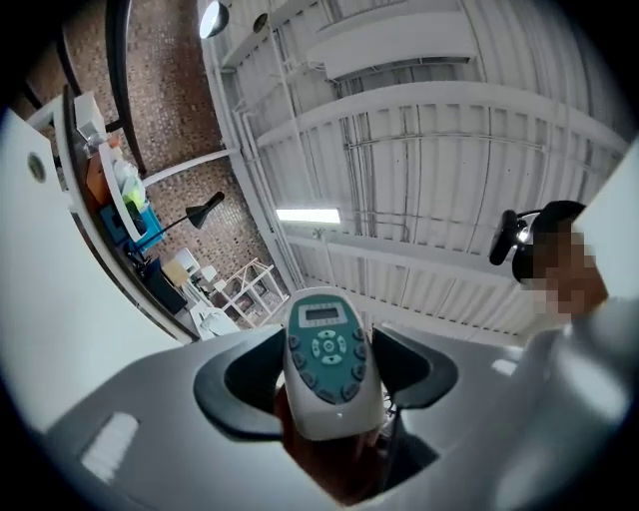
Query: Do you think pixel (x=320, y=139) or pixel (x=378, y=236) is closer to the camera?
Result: pixel (x=320, y=139)
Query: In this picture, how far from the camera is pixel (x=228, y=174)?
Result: 2.42 m
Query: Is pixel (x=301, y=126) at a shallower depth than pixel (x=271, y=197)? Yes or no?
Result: yes
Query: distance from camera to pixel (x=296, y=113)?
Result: 1.79 m
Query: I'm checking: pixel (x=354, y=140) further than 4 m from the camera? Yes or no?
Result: no
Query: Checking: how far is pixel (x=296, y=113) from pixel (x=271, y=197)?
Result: 1.56 m
